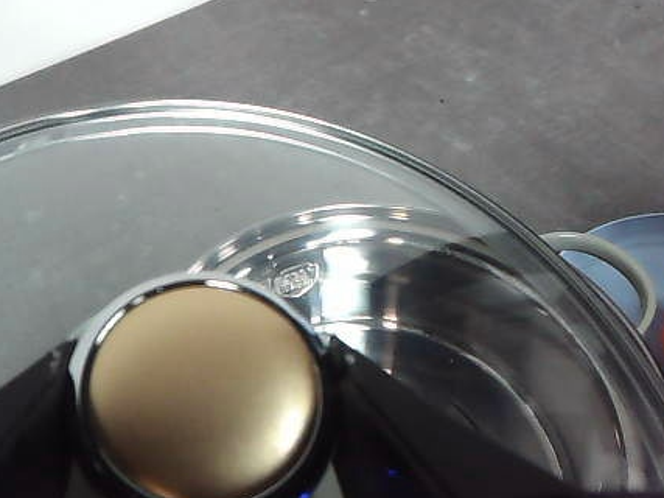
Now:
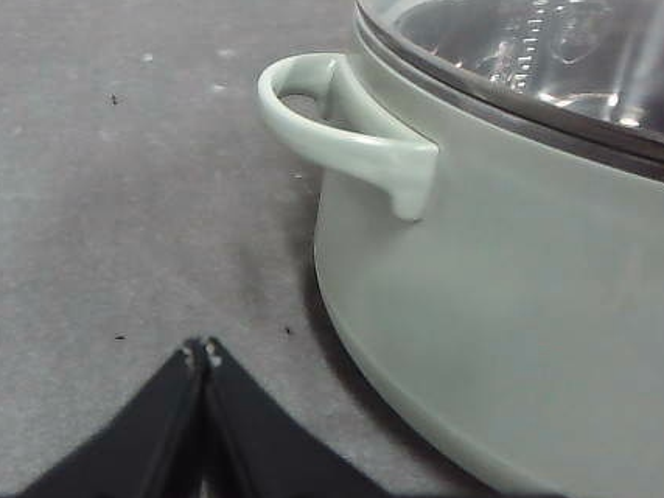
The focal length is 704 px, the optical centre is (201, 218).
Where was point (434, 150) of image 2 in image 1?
out of view
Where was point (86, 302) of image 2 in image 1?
out of view
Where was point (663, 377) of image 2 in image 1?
out of view
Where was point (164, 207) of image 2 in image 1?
hidden
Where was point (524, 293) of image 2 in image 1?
out of view
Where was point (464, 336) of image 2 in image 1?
out of view
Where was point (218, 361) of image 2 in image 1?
on the gripper
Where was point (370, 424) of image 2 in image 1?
out of view
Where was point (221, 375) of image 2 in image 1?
on the gripper
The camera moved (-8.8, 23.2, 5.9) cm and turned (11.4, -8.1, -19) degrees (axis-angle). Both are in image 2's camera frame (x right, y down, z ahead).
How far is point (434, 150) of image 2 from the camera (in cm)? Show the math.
Match in image 1: out of view, so can't triangulate
Depth ~ 19.5 cm
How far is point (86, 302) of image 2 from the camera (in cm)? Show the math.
Match in image 1: out of view, so can't triangulate
Depth ~ 32.8 cm
